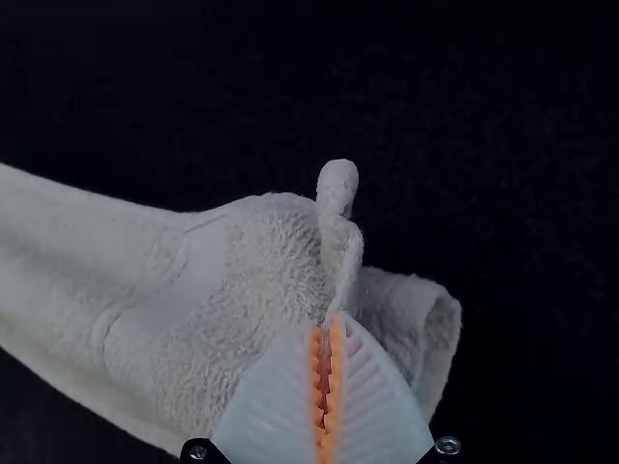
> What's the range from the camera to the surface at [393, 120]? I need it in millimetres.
202mm.
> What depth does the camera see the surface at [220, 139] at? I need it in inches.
9.4in.
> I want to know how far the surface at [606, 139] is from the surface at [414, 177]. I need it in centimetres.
7.5cm.
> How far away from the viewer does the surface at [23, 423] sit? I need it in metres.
0.232m.
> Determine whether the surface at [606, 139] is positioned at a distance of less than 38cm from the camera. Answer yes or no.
Yes.
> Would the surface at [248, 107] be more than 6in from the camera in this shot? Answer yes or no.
Yes.
